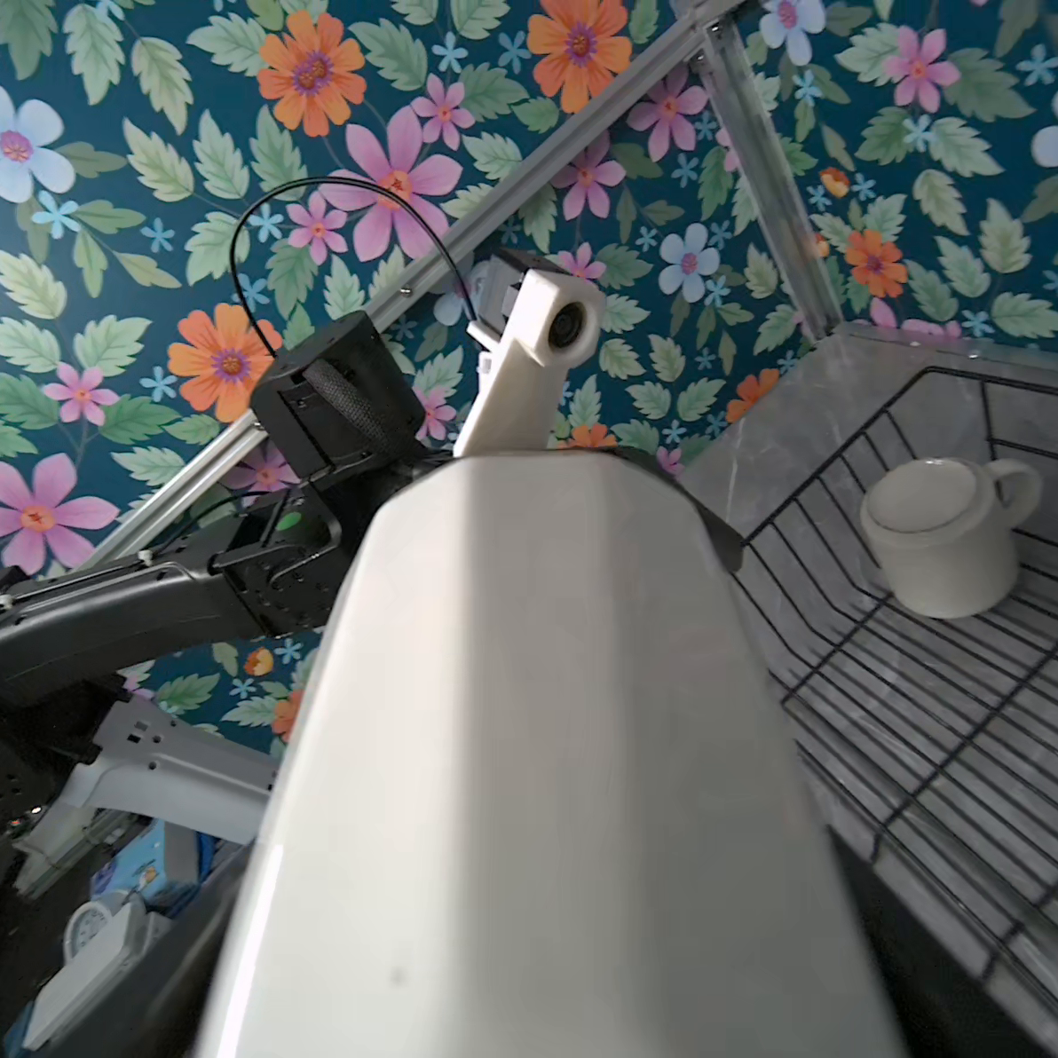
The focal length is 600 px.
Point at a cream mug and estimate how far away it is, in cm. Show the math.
Position in the image: (936, 544)
Endpoints: (946, 620), (951, 457)
Apparent span = √((951 − 946)² + (620 − 457)²) = 163 px
Actual span ≈ 11.1 cm
Depth = focal length × actual span / apparent span = 600 × 11.1 / 163 = 40.9 cm
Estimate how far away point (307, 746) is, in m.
0.09
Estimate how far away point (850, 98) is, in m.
0.59
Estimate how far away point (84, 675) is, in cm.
36.6
